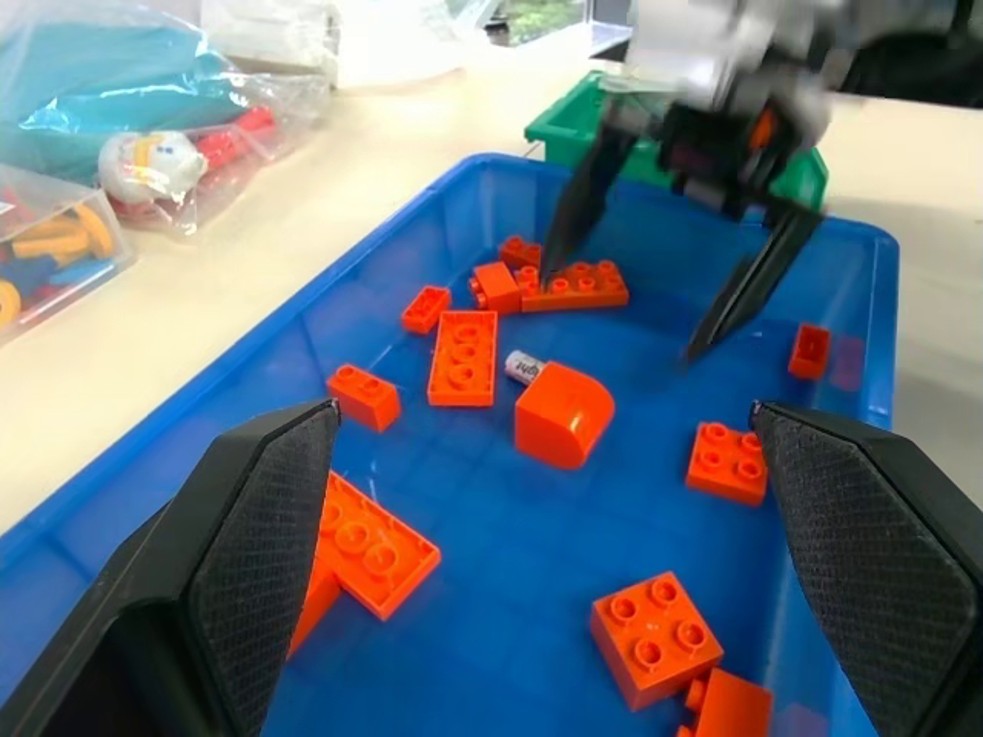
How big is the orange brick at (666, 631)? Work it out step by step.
Actual span ≈ 3.2 cm
Edge pixels: (607, 661), (699, 615)
Span in the image = √((699 − 607)² + (661 − 615)²) = 103 px
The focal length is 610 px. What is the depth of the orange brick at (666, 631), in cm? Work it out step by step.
Depth = focal length × actual span ÷ span in the image = 610 × 3.2 ÷ 103 = 19.0 cm
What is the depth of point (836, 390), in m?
0.241
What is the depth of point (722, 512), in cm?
23.2
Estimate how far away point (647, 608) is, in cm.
18.9
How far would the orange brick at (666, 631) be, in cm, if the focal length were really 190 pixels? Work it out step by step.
Depth = focal length × actual span ÷ span in the image = 190 × 3.2 ÷ 103 = 5.9 cm
